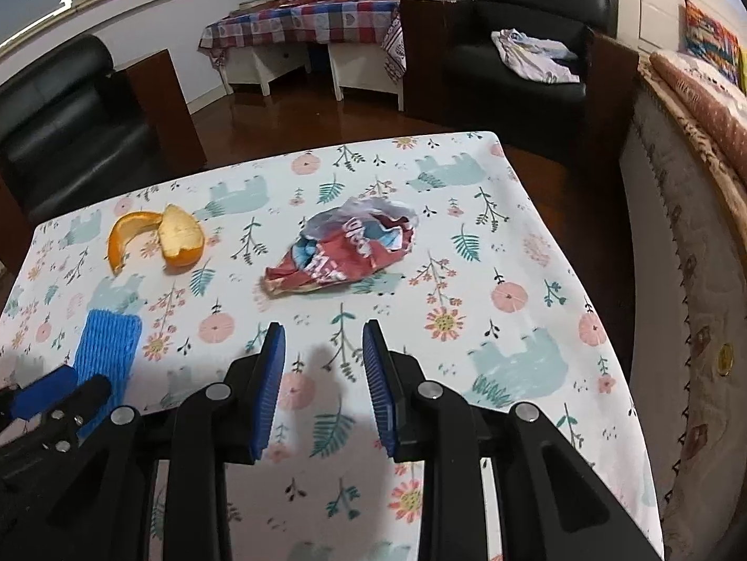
**What depth does the camera see the peels seen at column 183, row 237 at? Round it.**
0.22 metres

**What depth does the camera see the wrapper seen at column 344, row 248 at? Round it.**
0.17 metres

**Figure out the length of the wrapper seen at column 344, row 248. Round it.**
0.10 metres

